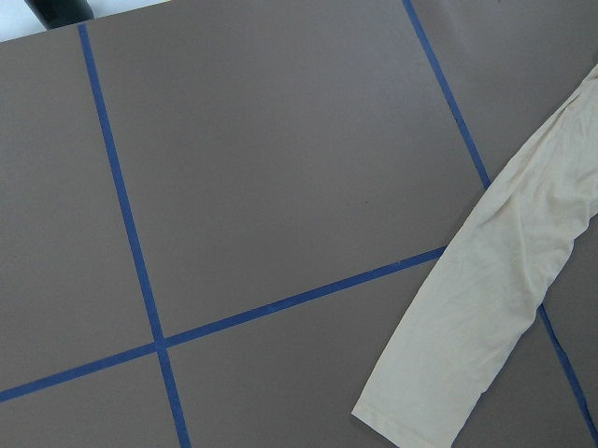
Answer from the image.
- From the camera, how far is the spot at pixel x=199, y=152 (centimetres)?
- Estimated at 50 cm.
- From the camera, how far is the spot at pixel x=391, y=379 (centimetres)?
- Estimated at 45 cm.
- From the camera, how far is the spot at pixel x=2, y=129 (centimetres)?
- Estimated at 49 cm.
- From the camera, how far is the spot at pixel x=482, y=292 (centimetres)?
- Estimated at 47 cm.
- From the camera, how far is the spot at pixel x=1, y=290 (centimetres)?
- Estimated at 45 cm.
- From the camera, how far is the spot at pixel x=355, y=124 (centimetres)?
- Estimated at 51 cm.
